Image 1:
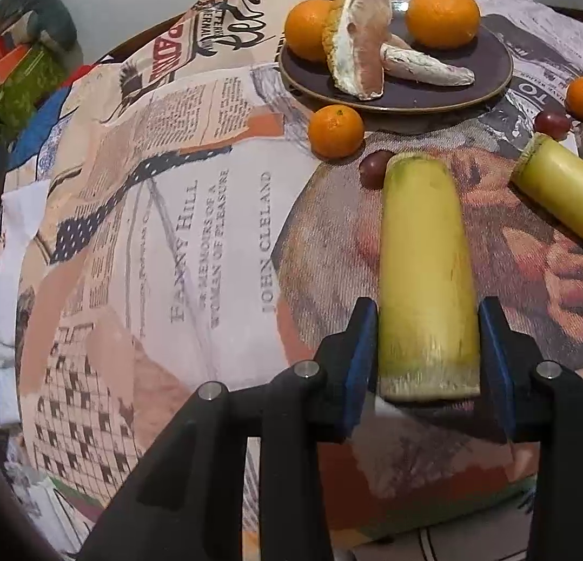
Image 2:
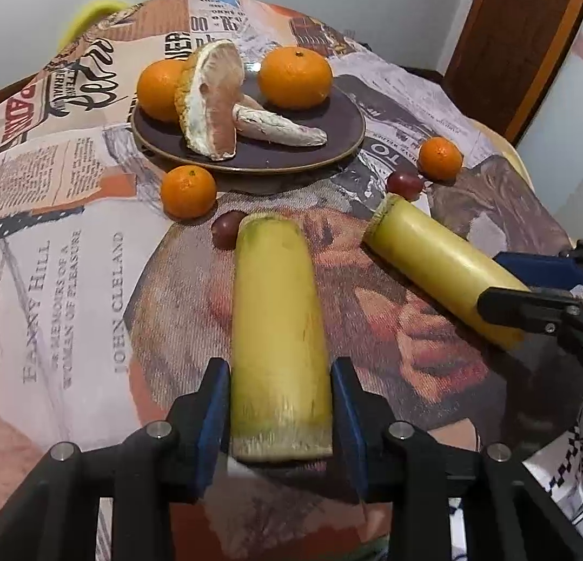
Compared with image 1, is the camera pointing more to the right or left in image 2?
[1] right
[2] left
1
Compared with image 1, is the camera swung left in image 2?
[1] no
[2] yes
1
